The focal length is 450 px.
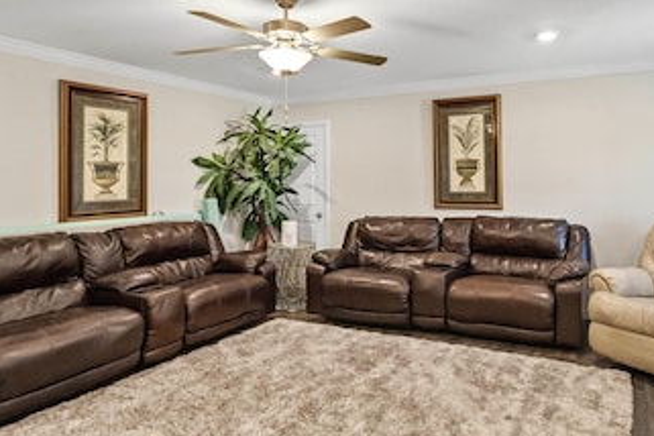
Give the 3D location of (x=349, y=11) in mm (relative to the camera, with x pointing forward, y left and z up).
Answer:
(2868, -184, 1381)

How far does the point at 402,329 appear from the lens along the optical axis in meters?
4.32

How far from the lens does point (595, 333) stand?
3061 millimetres

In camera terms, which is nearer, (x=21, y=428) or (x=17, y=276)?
(x=21, y=428)

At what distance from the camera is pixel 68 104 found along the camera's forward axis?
4398mm

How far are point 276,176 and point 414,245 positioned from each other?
1.77 meters

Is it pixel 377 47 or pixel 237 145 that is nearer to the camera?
pixel 377 47

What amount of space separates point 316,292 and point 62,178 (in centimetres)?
245

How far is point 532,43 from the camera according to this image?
3.34 m

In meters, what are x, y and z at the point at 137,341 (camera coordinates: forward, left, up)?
(3.64, 1.24, -0.83)

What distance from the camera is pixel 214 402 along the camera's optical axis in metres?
3.08

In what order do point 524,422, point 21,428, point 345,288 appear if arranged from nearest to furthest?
point 524,422, point 21,428, point 345,288

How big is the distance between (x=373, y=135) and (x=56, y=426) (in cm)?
386

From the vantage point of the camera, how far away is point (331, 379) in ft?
10.7

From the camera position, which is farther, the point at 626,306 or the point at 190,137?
the point at 190,137

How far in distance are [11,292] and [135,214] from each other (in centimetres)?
137

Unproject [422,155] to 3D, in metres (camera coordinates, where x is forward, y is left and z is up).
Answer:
(5.09, -1.19, 0.75)

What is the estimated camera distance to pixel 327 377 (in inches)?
130

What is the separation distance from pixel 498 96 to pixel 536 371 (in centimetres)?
284

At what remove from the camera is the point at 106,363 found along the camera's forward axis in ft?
11.4

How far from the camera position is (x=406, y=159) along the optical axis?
17.1 feet

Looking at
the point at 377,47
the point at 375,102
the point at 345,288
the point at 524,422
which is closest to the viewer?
the point at 524,422

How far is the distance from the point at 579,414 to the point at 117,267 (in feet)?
12.2
